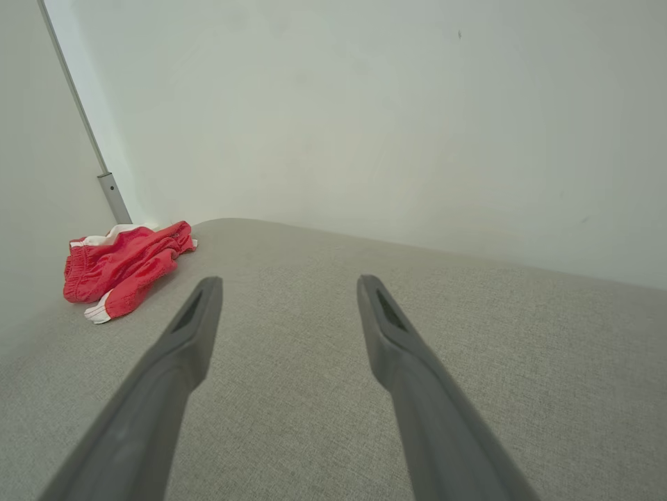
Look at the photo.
1. Which is farther out, the metal post located at [114, 197] or the garment located at [124, 267]?
The metal post.
2. closer to camera: pixel [205, 243] or pixel [285, 91]?
Pixel [205, 243].
3. Would you say pixel [298, 106] sits under 80 centimeters away from the camera?
Yes.
4. How far into the scene is pixel [332, 156], counting from the camera?
62.4 centimeters.
5. Of the two, pixel [91, 292] and pixel [415, 344], which one is farther back?
Pixel [91, 292].
6. Report the depth value at pixel [26, 291].
85.0 centimeters.
7. Between the garment located at [124, 267] and the metal post located at [114, 197], what's the distance?
76.9 centimeters.
